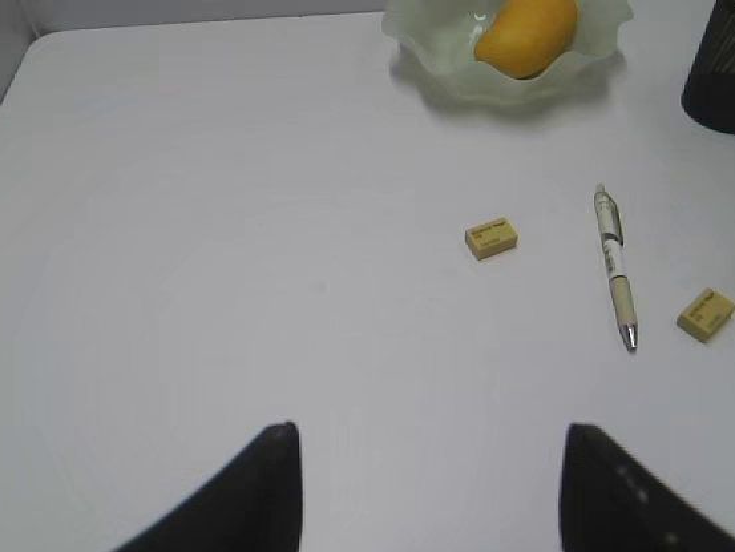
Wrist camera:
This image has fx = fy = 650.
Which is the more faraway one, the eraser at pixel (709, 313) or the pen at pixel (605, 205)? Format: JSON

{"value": "pen"}

